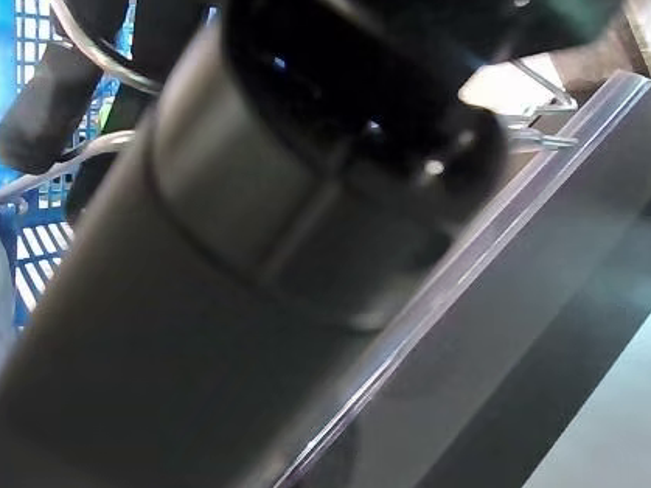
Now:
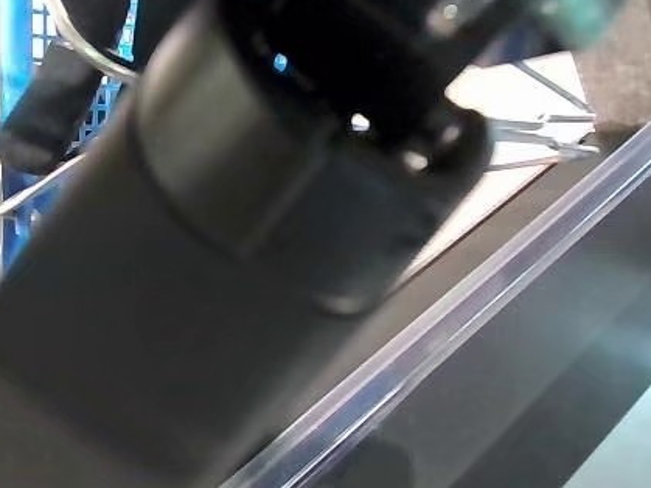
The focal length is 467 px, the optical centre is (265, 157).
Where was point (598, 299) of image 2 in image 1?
[578, 251]
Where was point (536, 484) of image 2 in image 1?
[540, 427]
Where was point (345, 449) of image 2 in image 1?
[353, 417]
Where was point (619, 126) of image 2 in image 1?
[584, 83]
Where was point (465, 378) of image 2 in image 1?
[456, 340]
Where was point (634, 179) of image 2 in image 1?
[599, 135]
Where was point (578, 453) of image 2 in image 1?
[578, 394]
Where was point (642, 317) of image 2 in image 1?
[624, 262]
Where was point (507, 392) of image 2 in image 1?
[499, 347]
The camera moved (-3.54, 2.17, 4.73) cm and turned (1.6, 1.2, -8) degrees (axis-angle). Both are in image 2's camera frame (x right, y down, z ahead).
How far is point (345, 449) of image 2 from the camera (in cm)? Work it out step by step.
Match in image 1: (353, 417)
Lens distortion: small
With the camera's turn undone = (353, 417) rotated by (-1.6, -1.2, 8) degrees = (306, 443)
Parallax in x = 306 - 345 = -39 px
Pixels from centre = 306 - 265 = 41 px
Depth = (focal length * move right - pixels from centre * move ahead) / parallax = (467 * (-3.54) - 41 * 4.73) / (-39) = (-1653.18 - 193.93) / (-39) = -1847.11 / (-39) = 47.4 cm
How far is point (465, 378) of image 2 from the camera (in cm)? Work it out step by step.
Match in image 1: (456, 340)
Lens distortion: small
With the camera's turn undone = (456, 340) rotated by (-1.6, -1.2, 8) degrees = (419, 378)
Parallax in x = 419 - 465 = -46 px
Pixels from centre = 419 - 265 = 154 px
Depth = (focal length * move right - pixels from centre * move ahead) / parallax = (467 * (-3.54) - 154 * 4.73) / (-46) = (-1653.18 - 728.42) / (-46) = -2381.6 / (-46) = 51.8 cm
